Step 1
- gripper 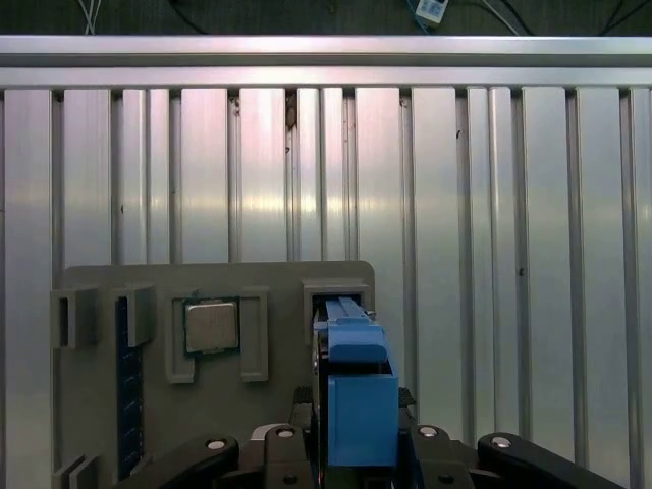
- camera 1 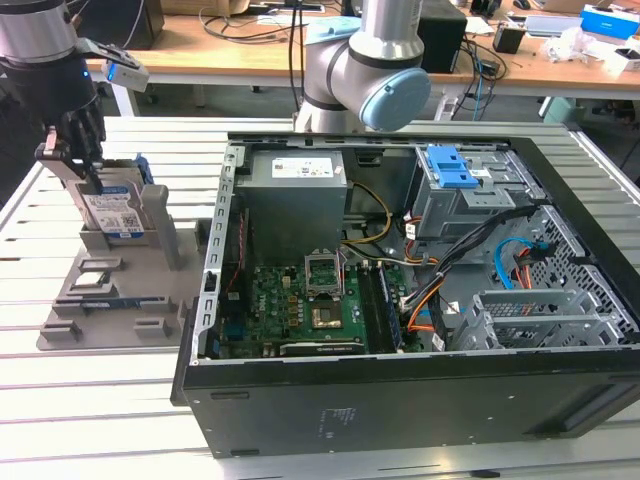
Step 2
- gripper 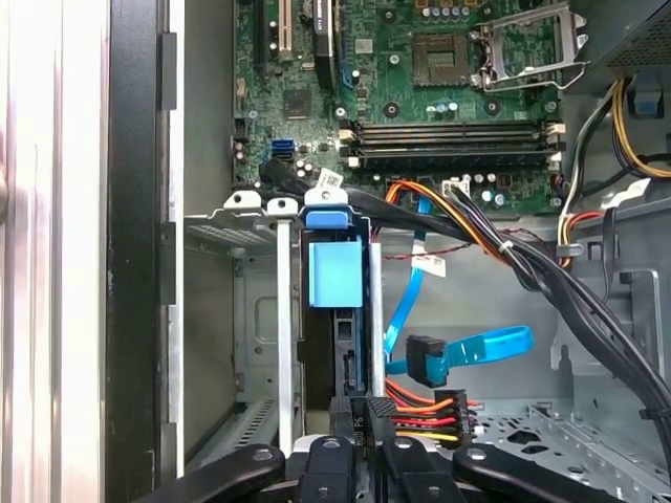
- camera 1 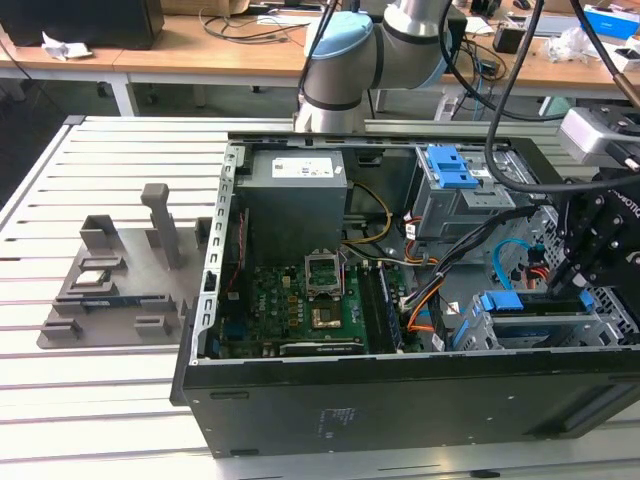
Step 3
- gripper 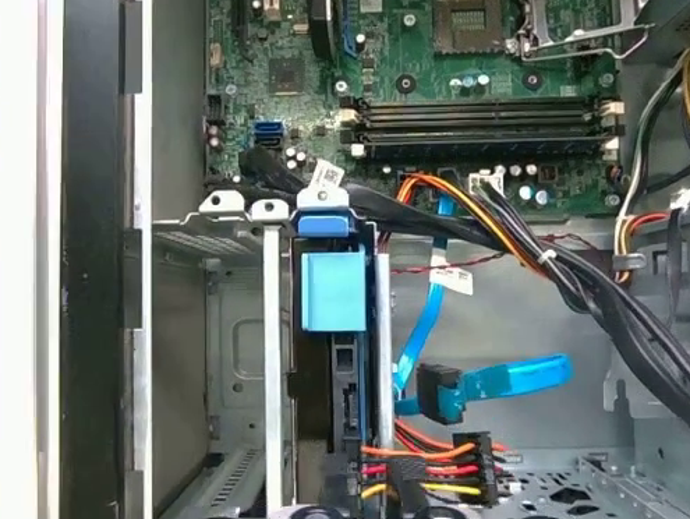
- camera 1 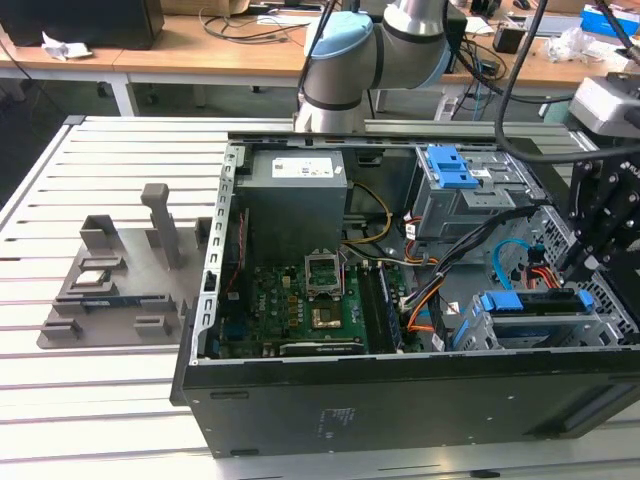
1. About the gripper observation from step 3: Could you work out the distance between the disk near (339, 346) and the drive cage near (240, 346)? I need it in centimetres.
roughly 16.4 cm
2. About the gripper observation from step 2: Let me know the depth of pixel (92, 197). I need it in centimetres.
roughly 15.8 cm
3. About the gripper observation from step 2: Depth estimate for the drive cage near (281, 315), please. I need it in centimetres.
roughly 17.1 cm
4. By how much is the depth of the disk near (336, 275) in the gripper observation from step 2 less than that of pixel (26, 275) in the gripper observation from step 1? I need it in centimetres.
10.4 cm
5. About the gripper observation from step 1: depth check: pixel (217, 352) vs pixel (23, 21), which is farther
pixel (23, 21)
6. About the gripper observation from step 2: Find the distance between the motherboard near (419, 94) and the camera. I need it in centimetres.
roughly 31.2 cm
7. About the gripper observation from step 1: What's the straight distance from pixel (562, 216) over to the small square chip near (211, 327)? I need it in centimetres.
roughly 25.4 cm
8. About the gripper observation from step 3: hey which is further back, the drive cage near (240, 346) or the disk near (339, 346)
the drive cage
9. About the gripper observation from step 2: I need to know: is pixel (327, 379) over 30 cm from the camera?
no
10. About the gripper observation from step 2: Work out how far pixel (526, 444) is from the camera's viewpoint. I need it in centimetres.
roughly 25.4 cm
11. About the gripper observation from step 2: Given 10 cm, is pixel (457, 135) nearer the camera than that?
no
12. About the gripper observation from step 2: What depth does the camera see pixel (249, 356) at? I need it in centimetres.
roughly 32.0 cm
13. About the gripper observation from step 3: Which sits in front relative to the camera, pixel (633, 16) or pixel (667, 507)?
pixel (667, 507)
